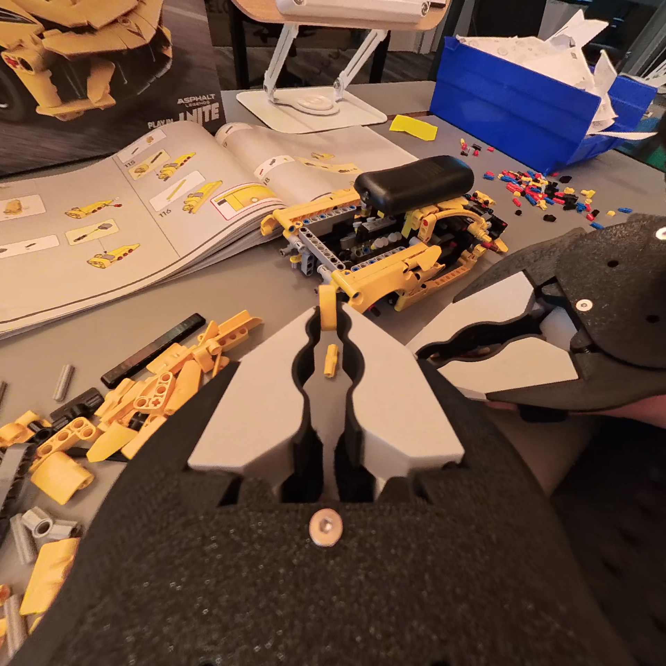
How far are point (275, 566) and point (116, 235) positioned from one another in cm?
29.5

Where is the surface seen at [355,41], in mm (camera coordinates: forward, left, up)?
(3351, -264, 3492)

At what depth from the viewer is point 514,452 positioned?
0.07 meters

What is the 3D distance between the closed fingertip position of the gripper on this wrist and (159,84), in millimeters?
360

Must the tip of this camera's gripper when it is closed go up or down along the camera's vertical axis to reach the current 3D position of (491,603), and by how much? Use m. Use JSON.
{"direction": "down", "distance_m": 0.055}

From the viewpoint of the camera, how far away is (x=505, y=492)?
0.06 m

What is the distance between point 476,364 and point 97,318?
0.838 ft

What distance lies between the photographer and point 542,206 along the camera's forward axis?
37.7 cm

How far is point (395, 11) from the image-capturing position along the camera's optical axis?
1.150 feet

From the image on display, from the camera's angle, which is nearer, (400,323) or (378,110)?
(400,323)

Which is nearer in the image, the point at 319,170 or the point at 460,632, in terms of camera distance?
the point at 460,632

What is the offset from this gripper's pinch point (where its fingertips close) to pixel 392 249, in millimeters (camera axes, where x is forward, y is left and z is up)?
(88, -51, 58)

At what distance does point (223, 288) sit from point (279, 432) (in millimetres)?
189

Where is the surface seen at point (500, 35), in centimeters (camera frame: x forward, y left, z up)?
(104.4, -62.5, 111.3)

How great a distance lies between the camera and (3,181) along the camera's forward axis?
0.27 m

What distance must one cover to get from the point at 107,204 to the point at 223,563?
0.33 metres

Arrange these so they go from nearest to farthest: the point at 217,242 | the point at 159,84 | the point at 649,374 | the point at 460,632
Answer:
the point at 460,632, the point at 649,374, the point at 217,242, the point at 159,84

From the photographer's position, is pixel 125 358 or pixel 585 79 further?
pixel 585 79

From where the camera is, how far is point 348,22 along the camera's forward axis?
1.131 ft

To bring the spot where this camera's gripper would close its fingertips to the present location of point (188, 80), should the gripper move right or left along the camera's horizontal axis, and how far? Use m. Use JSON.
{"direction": "left", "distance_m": 0.168}

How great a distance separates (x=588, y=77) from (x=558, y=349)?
0.56 meters

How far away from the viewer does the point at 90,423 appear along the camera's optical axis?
0.15 metres

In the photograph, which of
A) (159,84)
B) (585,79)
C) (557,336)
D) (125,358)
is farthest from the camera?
(585,79)

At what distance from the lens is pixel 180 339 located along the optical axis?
0.20m

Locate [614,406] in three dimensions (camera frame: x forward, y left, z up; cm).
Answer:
(12.0, -12.1, -3.2)

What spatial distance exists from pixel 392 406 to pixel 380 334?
3.6 centimetres

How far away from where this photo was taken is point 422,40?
3618mm
